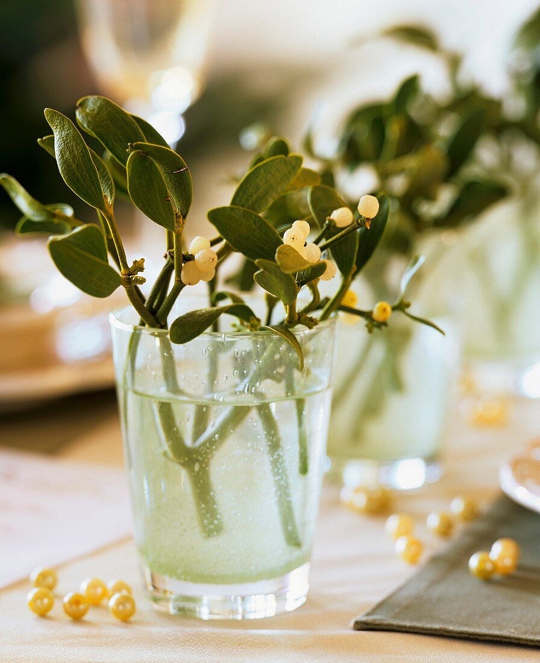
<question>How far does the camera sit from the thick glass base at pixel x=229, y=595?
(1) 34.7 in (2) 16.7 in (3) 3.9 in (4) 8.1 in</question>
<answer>(2) 16.7 in</answer>
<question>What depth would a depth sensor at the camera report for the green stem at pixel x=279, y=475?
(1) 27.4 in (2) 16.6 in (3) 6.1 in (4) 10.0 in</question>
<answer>(2) 16.6 in</answer>
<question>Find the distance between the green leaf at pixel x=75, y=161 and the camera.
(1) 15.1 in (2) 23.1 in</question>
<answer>(1) 15.1 in</answer>
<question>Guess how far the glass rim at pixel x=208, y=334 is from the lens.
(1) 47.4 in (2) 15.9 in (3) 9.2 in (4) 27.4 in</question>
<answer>(2) 15.9 in</answer>
